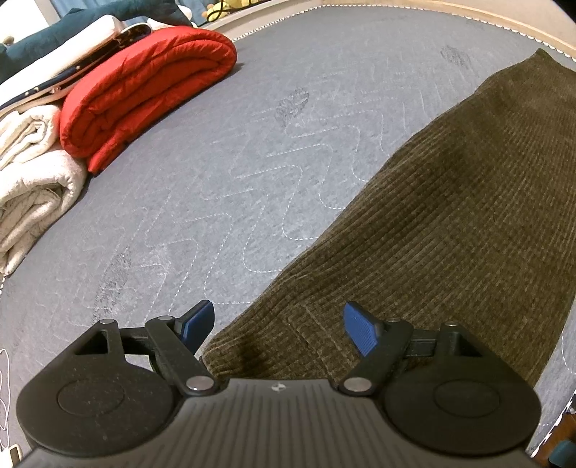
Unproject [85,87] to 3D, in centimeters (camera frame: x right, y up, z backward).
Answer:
(-53.5, 42.8, -50.3)

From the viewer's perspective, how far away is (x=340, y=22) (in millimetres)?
786

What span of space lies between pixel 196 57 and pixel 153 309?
0.70 m

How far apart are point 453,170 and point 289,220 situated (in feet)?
0.59

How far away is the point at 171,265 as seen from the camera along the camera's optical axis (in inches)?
12.76

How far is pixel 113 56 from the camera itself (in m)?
0.53

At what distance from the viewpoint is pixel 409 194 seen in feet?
0.66

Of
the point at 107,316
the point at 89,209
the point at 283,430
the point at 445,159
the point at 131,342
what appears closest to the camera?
the point at 283,430

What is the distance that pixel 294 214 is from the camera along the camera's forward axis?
301mm

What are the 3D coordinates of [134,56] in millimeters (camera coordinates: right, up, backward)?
(-383, 491, -506)

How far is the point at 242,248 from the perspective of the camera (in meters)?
0.30

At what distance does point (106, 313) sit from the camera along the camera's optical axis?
0.32 metres

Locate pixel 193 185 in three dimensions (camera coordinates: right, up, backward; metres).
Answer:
(-0.137, 0.091, -0.409)

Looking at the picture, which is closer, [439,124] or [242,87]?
[439,124]

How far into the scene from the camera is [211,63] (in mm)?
658

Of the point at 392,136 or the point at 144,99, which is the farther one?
the point at 144,99

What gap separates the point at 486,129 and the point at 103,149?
2.867 ft

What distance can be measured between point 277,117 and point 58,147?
0.67m

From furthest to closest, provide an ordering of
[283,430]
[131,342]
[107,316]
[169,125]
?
[169,125] → [107,316] → [131,342] → [283,430]

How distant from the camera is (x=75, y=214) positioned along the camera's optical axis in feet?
1.91

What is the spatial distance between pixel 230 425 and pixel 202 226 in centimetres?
31.7

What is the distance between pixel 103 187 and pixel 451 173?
73.2 cm
